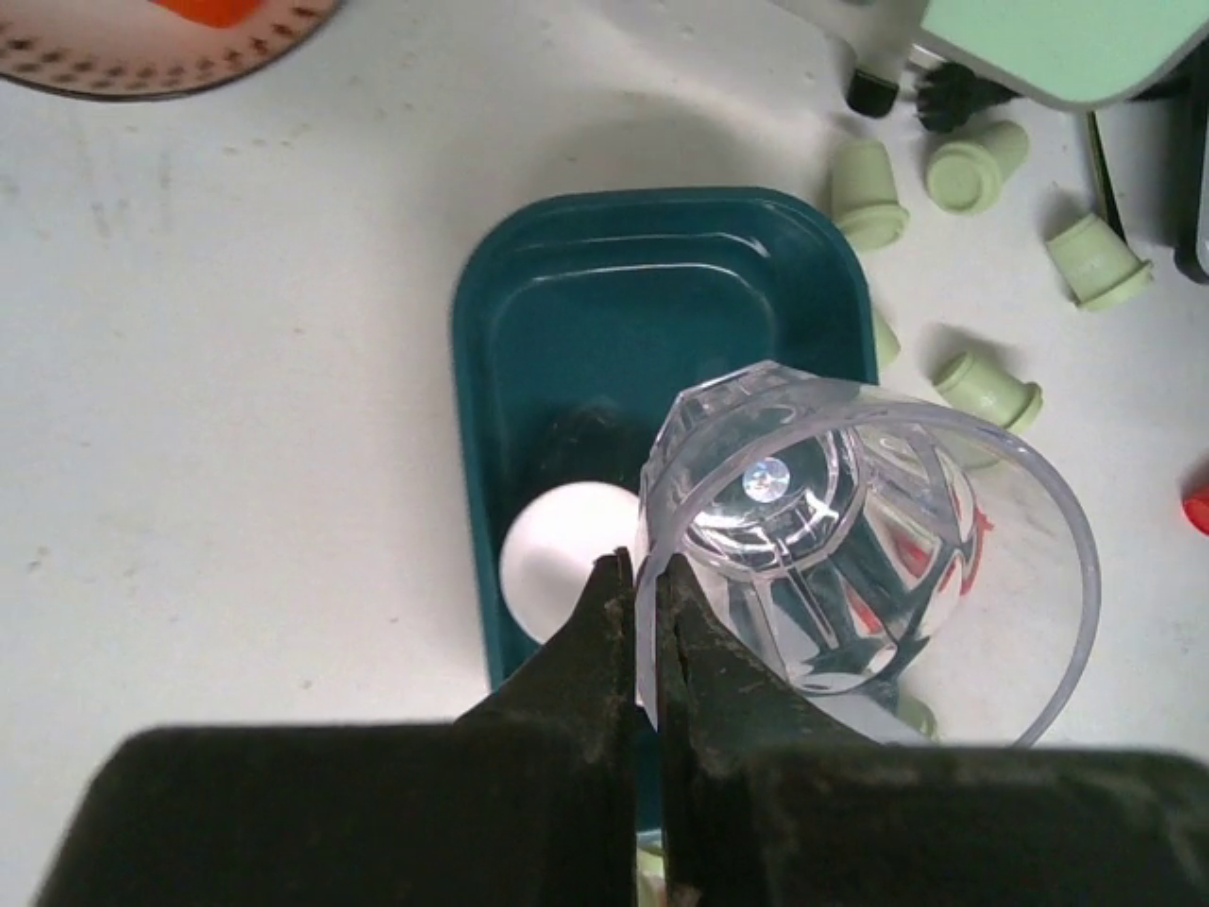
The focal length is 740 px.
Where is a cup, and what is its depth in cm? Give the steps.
Pixel: (1102, 269)
Edge pixels: (1074, 226), (1125, 300)
Size in the image = √((1125 − 1074)² + (300 − 226)²) = 90 px
Actual size ≈ 4.4 cm
Distance = focal length × actual size / size in the image = 740 × 4.4 / 90 = 36.2 cm
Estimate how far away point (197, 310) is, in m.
0.30
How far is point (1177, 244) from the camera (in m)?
0.36
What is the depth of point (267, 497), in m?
0.31
